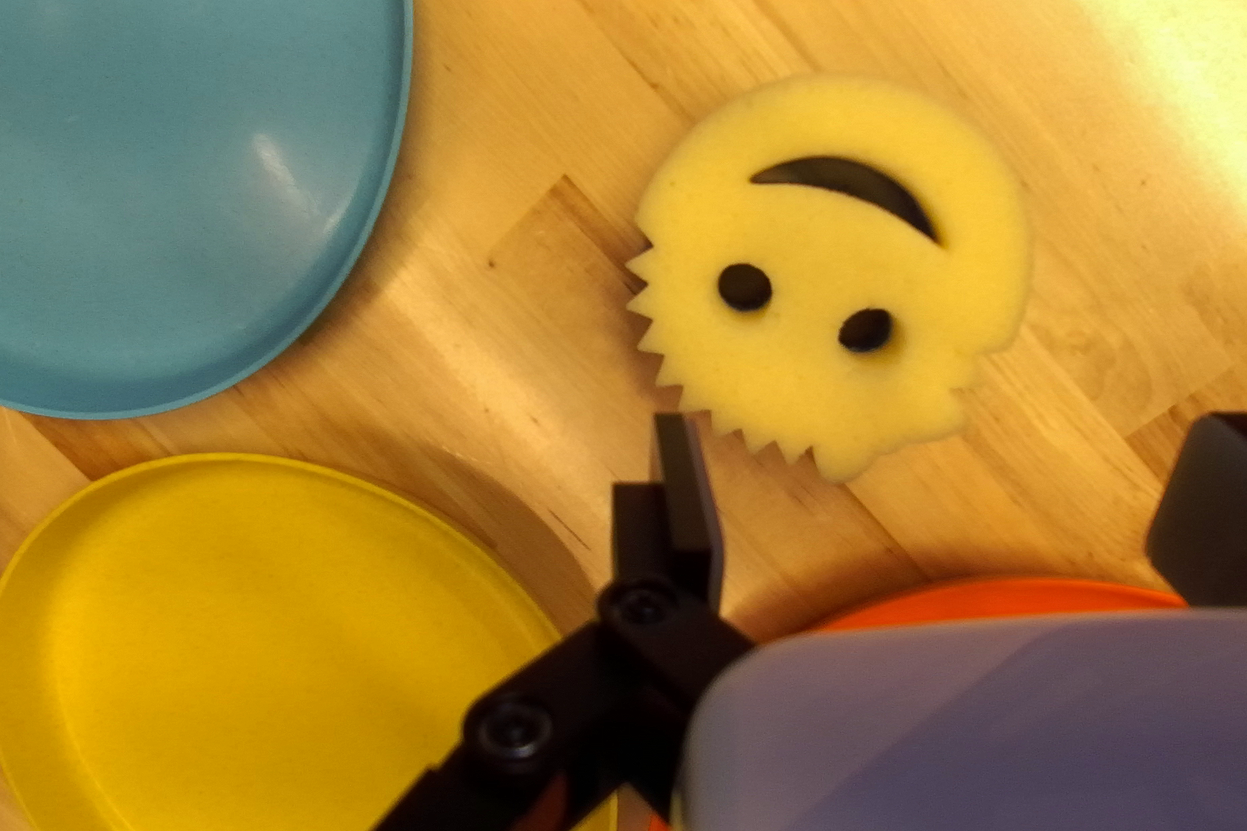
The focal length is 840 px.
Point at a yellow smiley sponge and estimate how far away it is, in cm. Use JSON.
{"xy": [832, 266], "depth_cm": 21.6}
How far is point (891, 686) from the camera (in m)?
0.07
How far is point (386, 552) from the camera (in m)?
0.31
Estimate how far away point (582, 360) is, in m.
0.27
